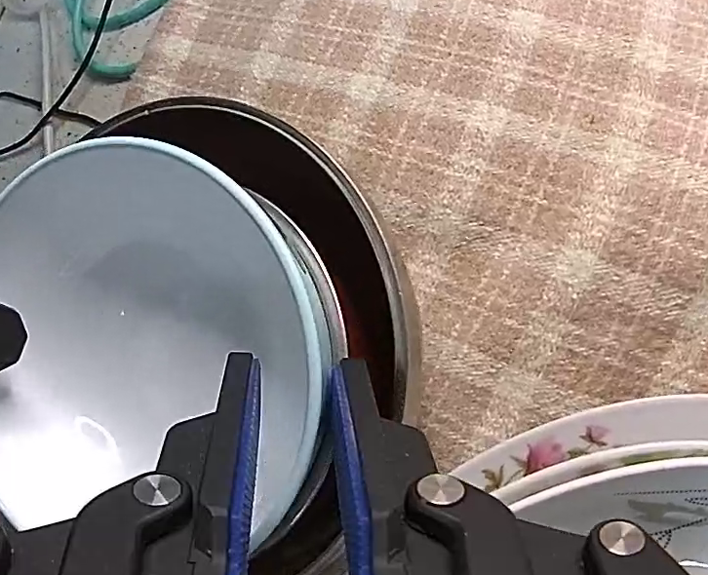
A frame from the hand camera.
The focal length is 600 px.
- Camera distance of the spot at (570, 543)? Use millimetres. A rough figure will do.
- 79mm
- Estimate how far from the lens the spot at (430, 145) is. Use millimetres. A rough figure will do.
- 202mm
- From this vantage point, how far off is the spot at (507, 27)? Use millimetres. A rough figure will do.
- 196mm
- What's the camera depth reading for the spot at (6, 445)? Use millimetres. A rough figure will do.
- 141mm
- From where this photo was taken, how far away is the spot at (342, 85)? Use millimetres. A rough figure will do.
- 218mm
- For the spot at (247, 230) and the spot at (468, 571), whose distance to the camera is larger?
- the spot at (247, 230)
